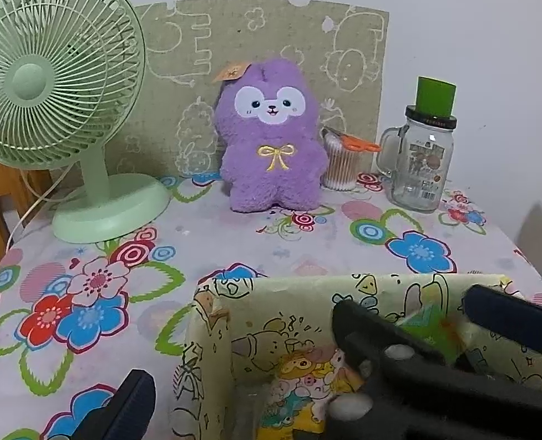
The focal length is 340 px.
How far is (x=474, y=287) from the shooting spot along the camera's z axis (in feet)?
0.450

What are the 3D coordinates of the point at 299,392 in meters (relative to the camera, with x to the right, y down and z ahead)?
(0.014, 0.083, 0.150)

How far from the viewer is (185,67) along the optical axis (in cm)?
46.3

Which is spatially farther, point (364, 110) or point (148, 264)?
point (364, 110)

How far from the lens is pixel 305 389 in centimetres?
15.1

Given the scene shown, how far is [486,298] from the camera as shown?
0.423 feet

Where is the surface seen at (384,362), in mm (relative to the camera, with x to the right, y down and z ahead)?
(28, 34, 75)

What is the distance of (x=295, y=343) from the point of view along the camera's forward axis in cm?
18.5

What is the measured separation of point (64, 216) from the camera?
391 millimetres

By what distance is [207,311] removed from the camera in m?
0.156

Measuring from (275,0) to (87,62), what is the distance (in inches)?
11.70

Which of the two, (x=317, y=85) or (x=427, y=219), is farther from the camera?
(x=317, y=85)

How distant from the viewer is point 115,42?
262 mm

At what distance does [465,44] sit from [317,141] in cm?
34.6

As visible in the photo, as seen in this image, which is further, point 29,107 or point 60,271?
point 60,271

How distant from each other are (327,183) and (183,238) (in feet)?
0.757

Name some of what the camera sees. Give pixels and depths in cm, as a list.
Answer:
- green desk fan (50, 80): 24.4 cm
- cartoon-printed fabric basket (200, 341): 13.9 cm
- purple plush toy (269, 136): 41.1 cm
- cotton swab pot (342, 163): 47.8 cm
- yellow tissue pack (294, 407): 14.1 cm
- green lid (435, 97): 38.5 cm

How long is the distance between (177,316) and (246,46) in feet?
1.278
